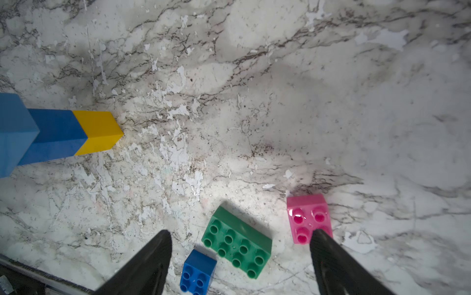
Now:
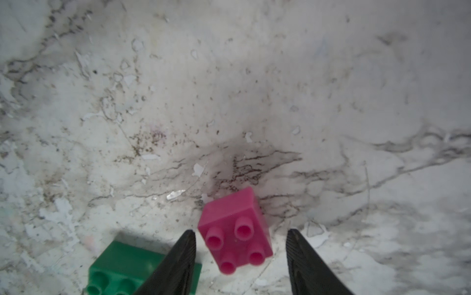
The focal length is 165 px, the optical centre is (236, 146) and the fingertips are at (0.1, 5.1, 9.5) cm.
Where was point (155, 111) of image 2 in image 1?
[271, 133]
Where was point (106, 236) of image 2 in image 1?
[216, 201]
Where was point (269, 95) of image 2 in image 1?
[348, 138]
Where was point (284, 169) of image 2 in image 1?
[348, 187]
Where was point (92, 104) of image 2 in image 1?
[236, 122]
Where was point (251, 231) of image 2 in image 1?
[324, 219]
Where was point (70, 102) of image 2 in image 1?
[225, 119]
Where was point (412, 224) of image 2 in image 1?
[453, 259]
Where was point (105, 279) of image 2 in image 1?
[219, 225]
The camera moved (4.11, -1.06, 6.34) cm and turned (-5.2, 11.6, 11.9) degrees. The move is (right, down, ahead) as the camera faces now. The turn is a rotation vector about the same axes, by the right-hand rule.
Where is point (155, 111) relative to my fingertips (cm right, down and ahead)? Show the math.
Match in image 1: (271, 133)
Lens distortion: small
Without the rotation = (271, 133) rotated by (5.2, -11.6, -11.9) degrees = (233, 115)
Parallax in x = 233 - 155 = 78 px
Pixels from centre = 233 - 236 = -3 px
Depth = (focal length × move right - pixels from centre × move ahead) / parallax = (165 × 4.11 - (-3) × 6.34) / 78 = (678.15 - (-19.02)) / 78 = 697.17 / 78 = 8.9 cm
Right of the camera = (x - centre x) × depth / focal length = (155 - 236) × 8.9 / 165 = -4.4 cm
Down from the camera = (y - centre y) × depth / focal length = (111 - 146) × 8.9 / 165 = -1.9 cm
From the fingertips = (right, down, depth) - fingertips = (-4.4, -1.9, 8.9) - (0.1, 5.1, 9.5) = (-4.5, -7.0, -0.6) cm
Between the fingers? no
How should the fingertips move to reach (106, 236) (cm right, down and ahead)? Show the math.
Match in image 1: (216, 201)
Lens distortion: small
Without the rotation = (216, 201) rotated by (5.2, -11.6, -11.9) degrees = (193, 193)
Parallax in x = 193 - 106 = 87 px
Pixels from centre = 193 - 236 = -43 px
Depth = (focal length × move right - pixels from centre × move ahead) / parallax = (165 × 4.11 - (-43) × 6.34) / 87 = (678.15 - (-272.62)) / 87 = 950.77 / 87 = 10.9 cm
Right of the camera ≈ -8.6 cm
Down from the camera ≈ 5.5 cm
From the fingertips = (right, down, depth) - fingertips = (-8.6, 5.5, 10.9) - (0.1, 5.1, 9.5) = (-8.7, 0.4, 1.4) cm
Between the fingers? no
